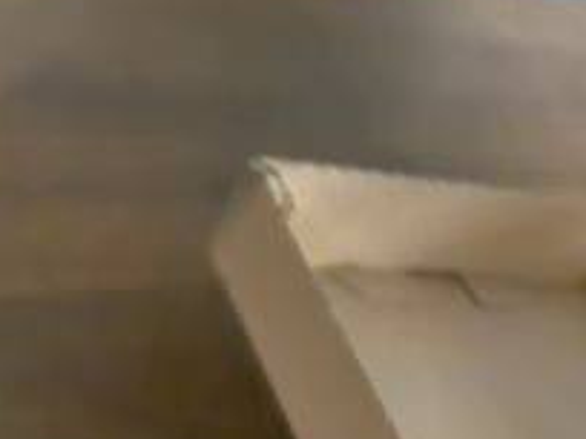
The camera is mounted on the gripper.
How far does the camera sit from pixel 214,420?
Answer:
13.6 inches.
Can you tell how far pixel 524,368 is from the camera?
Answer:
It's 14.3 inches away.
Pixel 196,73 — depth?
Answer:
Looks like 15.3 inches.
Give me the range from the camera to pixel 277,133.
Answer:
Roughly 16.0 inches from the viewpoint.
How far off is pixel 317,159 from whoever took this picture?
Answer:
Roughly 16.4 inches.
Range to pixel 518,360?
Answer:
About 14.4 inches from the camera.
